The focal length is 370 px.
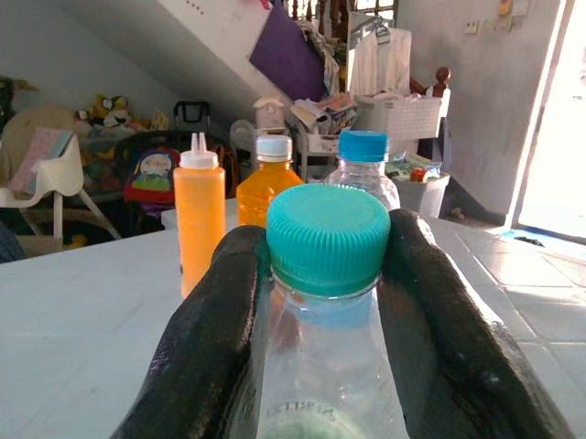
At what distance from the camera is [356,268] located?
83 millimetres

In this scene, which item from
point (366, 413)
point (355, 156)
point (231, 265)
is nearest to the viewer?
point (231, 265)

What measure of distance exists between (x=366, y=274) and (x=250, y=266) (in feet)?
0.091

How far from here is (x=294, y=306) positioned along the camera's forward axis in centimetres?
9.1

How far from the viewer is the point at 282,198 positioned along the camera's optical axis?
96 mm

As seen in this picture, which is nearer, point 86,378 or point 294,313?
point 294,313

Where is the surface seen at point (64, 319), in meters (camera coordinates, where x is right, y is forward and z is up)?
(-0.239, 0.385, -0.112)

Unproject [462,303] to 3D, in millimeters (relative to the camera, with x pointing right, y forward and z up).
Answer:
(29, 64, -16)

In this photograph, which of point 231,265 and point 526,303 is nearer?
point 231,265

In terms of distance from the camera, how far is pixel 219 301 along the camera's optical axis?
64mm

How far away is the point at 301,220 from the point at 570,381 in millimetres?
357

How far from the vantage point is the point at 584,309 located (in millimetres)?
424

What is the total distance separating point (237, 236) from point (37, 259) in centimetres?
56.1

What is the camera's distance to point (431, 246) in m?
0.080

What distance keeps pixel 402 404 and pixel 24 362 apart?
1.207 feet

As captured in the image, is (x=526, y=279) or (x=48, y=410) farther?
(x=526, y=279)

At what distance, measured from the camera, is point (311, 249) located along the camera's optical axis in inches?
3.22

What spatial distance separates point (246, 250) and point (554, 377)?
36.0 cm

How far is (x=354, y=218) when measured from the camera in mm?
88

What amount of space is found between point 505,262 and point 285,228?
0.559 metres

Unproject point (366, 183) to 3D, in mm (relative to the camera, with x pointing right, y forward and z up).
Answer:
(45, 224, 18)

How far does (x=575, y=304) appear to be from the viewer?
1.425 ft

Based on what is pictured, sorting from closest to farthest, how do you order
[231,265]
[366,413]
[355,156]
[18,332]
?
[231,265] < [366,413] < [355,156] < [18,332]
